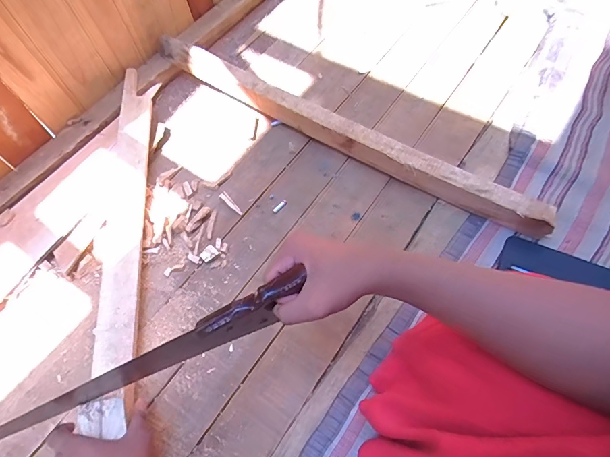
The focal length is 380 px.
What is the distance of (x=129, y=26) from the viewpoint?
770 millimetres

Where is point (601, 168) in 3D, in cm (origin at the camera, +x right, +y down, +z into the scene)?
(49.7, -10.1, 64.4)

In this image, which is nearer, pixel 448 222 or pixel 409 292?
pixel 409 292

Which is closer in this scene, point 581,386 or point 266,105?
point 581,386

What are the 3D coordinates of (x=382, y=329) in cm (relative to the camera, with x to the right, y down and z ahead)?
(11.3, 14.6, 55.8)

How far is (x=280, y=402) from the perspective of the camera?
20.89 inches

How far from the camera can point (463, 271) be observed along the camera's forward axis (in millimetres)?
362

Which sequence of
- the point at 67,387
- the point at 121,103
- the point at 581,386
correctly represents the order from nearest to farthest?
1. the point at 581,386
2. the point at 67,387
3. the point at 121,103

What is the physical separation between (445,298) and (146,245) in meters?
0.487

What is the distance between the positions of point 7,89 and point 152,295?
428mm

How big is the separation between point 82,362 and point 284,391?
0.302m

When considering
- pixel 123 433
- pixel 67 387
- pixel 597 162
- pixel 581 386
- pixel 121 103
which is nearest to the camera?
pixel 581 386

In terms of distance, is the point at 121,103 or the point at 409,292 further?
the point at 121,103

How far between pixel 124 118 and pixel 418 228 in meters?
0.581

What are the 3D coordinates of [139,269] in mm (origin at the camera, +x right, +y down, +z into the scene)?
(-260, 64, 605)

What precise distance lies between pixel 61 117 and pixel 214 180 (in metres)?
0.335

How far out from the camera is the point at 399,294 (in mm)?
367

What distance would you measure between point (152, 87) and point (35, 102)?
0.690 ft

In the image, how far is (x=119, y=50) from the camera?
30.62 inches

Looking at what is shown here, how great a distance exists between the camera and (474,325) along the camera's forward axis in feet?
1.182

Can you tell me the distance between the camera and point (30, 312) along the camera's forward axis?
0.615 metres

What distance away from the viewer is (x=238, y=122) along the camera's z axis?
0.782m

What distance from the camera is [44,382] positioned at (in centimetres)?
56.1
